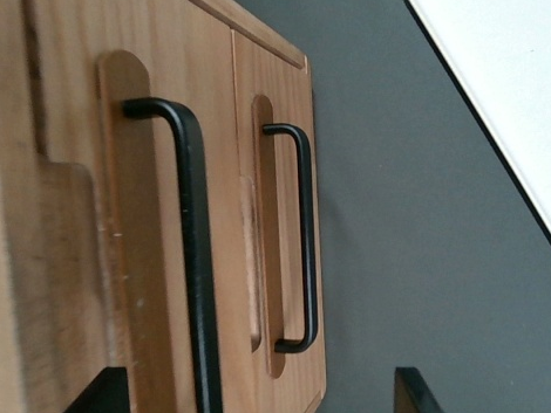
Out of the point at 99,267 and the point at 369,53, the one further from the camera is the point at 369,53.
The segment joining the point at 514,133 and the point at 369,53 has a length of 148 mm.
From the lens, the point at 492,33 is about 385 mm away.
